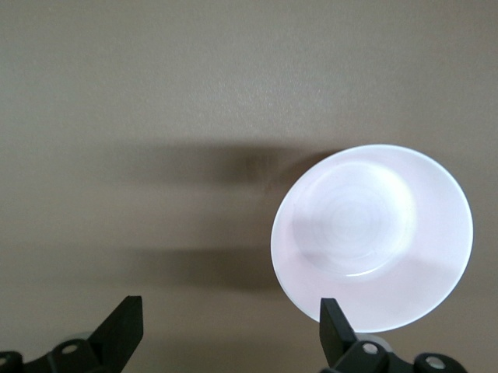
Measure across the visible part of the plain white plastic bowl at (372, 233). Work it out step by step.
Physical size ≈ 11.9 cm
Edges: (278, 210), (466, 263)
Size in the image = sqrt((466 - 278)^2 + (263 - 210)^2) = 195 px
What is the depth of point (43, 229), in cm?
22.5
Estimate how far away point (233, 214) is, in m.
0.221
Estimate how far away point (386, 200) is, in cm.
21.0
